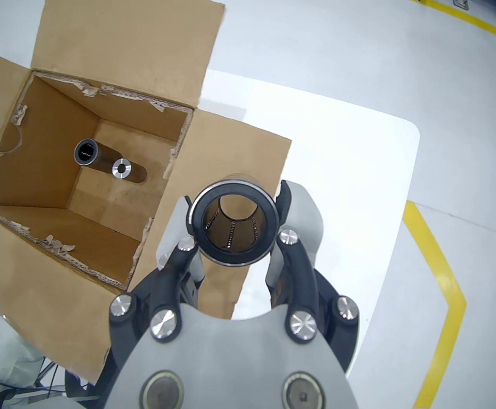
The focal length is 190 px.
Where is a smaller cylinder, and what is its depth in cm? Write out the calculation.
Location: (133, 172)
Edge pixels: (127, 180), (132, 162)
Size in the image = sqrt((132 - 127)^2 + (180 - 162)^2) = 19 px
True size ≈ 3.5 cm
Depth = focal length * true size / size in the image = 190 * 3.5 / 19 = 35.0 cm
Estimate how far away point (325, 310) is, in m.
0.071
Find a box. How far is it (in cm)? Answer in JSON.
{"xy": [116, 73], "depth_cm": 22.8}
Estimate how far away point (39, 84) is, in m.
0.277
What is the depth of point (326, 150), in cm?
35.5
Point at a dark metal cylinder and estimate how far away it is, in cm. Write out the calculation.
Location: (90, 153)
Edge pixels: (91, 167), (102, 144)
Size in the image = sqrt((102 - 91)^2 + (167 - 144)^2) = 25 px
True size ≈ 4.7 cm
Depth = focal length * true size / size in the image = 190 * 4.7 / 25 = 35.7 cm
